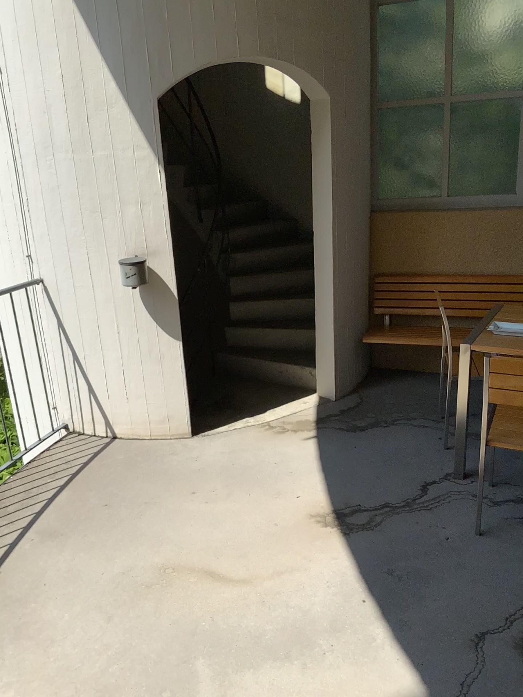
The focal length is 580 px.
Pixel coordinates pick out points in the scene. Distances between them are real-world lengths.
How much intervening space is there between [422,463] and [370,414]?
0.70 meters

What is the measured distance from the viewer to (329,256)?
385 centimetres

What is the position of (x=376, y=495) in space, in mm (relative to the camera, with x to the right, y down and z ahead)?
(578, 773, 2902)

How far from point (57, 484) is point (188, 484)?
2.31 feet

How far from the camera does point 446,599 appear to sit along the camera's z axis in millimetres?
2191

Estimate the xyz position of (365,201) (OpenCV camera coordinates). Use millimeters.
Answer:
(763, -1016, 4230)

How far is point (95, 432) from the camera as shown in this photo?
12.3 feet

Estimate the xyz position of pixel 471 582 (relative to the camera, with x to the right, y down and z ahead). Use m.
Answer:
(0.82, 0.94, 2.26)

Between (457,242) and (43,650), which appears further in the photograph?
(457,242)

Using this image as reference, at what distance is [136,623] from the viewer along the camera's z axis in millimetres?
2154

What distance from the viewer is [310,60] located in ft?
11.2

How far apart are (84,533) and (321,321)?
2.05 m

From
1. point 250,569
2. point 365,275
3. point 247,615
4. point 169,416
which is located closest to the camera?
point 247,615

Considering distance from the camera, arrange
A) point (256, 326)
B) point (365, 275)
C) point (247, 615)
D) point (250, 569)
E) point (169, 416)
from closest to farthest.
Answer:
point (247, 615) < point (250, 569) < point (169, 416) < point (365, 275) < point (256, 326)

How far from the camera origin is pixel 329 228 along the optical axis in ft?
12.5

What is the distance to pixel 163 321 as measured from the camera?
3463mm

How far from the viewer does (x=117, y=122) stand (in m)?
3.14

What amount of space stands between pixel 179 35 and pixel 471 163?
232cm

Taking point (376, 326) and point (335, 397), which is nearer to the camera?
point (335, 397)

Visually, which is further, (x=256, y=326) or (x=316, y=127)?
(x=256, y=326)

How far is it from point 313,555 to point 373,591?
1.03 ft

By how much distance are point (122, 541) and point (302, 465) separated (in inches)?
42.5

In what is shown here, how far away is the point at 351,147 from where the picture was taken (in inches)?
154
